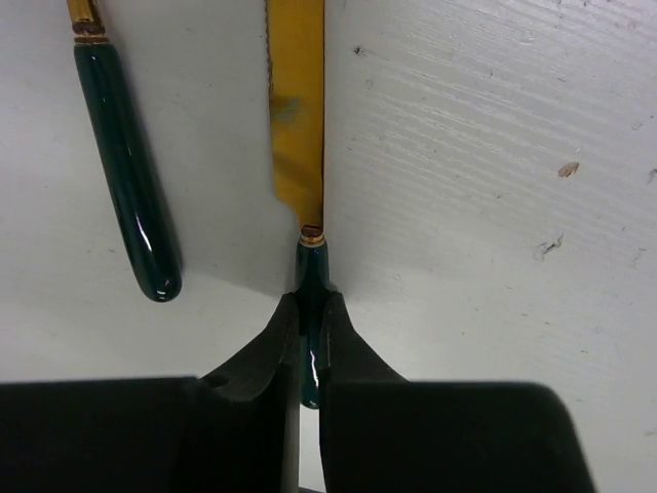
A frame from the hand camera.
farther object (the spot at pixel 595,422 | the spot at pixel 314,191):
The spot at pixel 595,422.
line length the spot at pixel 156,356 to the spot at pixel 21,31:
4.9 inches.
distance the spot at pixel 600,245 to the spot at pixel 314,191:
3.7 inches.
